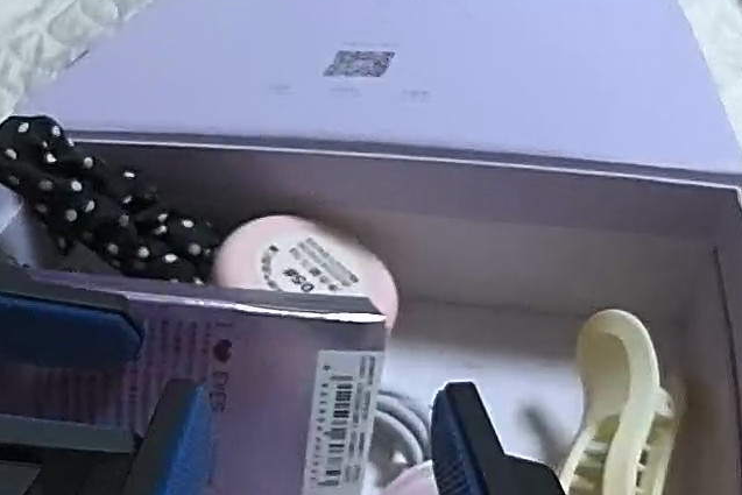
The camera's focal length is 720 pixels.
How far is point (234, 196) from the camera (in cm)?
20.5
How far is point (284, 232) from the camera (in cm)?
19.1
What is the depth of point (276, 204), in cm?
20.3
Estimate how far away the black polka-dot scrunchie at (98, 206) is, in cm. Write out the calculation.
Actual size ≈ 2.6 cm
Opposite edges: (71, 248), (121, 169)
Size in the image = √((121 − 71)² + (248 − 169)²) = 93 px
Distance from the camera = focal length × actual size ÷ size in the image = 720 × 2.6 ÷ 93 = 20.1 cm
